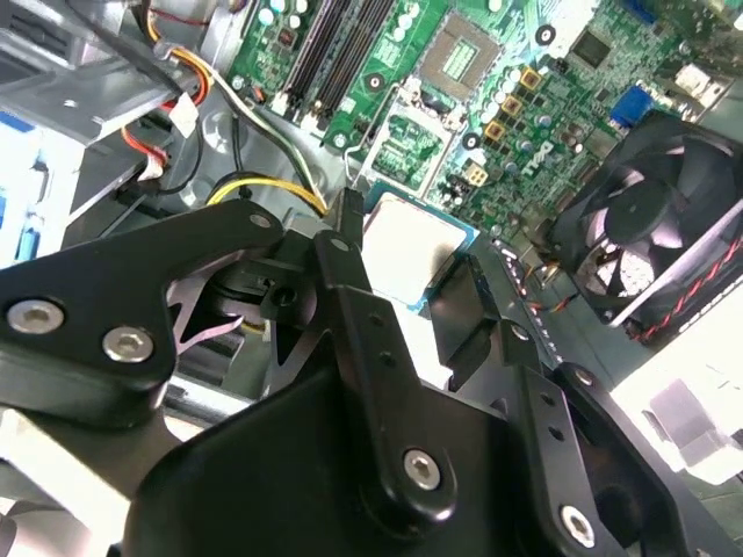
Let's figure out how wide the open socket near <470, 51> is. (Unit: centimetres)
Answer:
3.8 cm, roughly.
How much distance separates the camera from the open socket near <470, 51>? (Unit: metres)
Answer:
That's 0.277 m.
